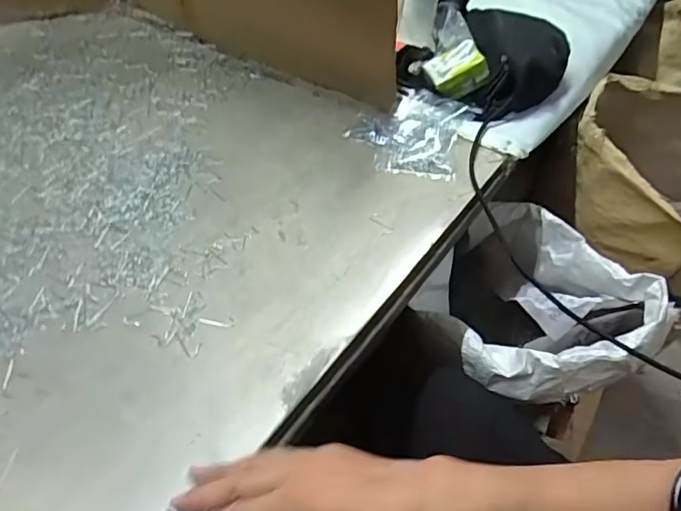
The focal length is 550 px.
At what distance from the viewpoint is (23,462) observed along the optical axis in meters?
0.39

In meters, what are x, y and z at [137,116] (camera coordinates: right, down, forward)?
(-0.246, -0.168, 0.713)

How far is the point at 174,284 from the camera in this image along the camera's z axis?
20.14 inches

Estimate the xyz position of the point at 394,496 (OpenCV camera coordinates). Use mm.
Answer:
(30, 134, 297)

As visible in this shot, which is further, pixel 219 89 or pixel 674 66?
pixel 674 66

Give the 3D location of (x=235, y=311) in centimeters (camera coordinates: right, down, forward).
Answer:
(-9.0, 5.0, 48.6)

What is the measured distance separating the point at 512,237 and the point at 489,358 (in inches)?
9.27

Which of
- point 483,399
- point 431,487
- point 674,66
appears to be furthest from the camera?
point 674,66

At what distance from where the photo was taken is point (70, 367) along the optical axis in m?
0.45

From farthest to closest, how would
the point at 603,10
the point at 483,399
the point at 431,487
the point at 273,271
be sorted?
the point at 603,10 > the point at 483,399 > the point at 273,271 > the point at 431,487

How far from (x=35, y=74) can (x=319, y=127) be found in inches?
15.36

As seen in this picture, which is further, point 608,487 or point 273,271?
point 273,271

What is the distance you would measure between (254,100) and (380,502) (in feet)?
1.93

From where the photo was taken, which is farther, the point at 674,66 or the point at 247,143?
the point at 674,66

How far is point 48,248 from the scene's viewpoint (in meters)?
0.55

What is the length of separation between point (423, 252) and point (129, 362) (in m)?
0.28

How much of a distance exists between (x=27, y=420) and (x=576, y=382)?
51.4 centimetres

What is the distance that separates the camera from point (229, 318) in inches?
18.86

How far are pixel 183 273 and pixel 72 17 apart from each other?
60.7 cm

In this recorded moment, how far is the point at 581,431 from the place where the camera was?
40.12 inches

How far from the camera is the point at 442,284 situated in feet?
2.50

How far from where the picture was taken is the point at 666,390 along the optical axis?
1292 mm

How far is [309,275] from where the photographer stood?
0.52 meters
